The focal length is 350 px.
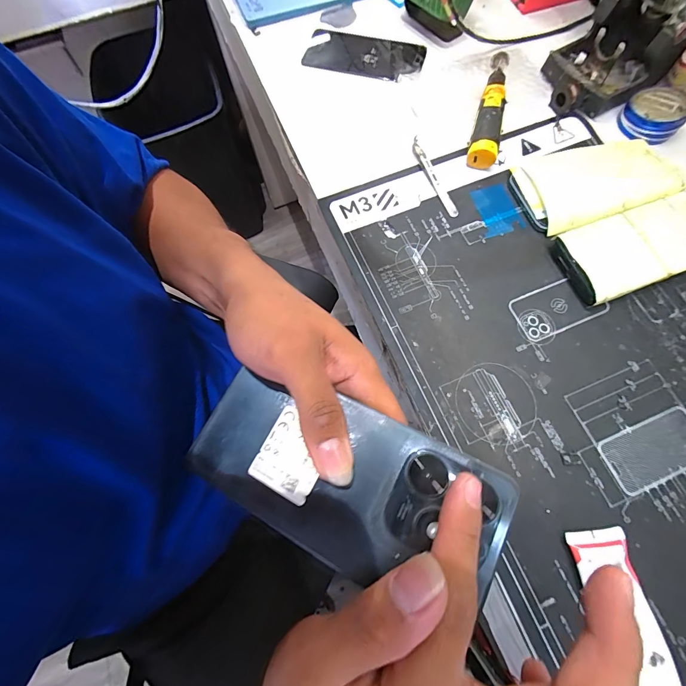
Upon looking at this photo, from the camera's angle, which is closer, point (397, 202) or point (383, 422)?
point (383, 422)

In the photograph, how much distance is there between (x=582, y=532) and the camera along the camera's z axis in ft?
0.89

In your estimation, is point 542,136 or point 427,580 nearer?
point 427,580

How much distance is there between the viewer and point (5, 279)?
0.551 ft

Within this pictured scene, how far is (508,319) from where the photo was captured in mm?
338

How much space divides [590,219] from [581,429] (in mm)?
212

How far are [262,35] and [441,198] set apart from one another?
0.35 meters

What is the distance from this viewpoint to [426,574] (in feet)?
0.42

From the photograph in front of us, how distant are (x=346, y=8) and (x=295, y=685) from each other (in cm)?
69.2

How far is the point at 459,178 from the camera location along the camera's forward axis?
0.39 meters

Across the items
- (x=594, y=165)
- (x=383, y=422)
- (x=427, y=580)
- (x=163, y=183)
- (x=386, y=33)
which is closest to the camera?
(x=427, y=580)

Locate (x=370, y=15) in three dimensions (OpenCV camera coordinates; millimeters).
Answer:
(39, -457, 482)

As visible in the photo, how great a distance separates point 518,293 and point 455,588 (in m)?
0.29

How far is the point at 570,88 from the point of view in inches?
15.71

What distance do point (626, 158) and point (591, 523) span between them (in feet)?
1.23

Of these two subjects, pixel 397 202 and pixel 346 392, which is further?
pixel 397 202

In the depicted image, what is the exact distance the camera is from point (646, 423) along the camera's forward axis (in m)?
0.30

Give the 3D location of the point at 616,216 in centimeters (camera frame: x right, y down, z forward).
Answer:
(27.4, -12.7, 34.7)

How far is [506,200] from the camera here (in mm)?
381

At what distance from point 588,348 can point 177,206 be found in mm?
390

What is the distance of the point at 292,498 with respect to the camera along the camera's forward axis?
17.6 cm

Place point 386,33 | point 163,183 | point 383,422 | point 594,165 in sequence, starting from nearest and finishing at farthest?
point 383,422 < point 163,183 < point 594,165 < point 386,33

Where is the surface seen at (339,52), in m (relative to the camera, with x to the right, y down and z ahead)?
(-0.004, -0.391, 0.466)
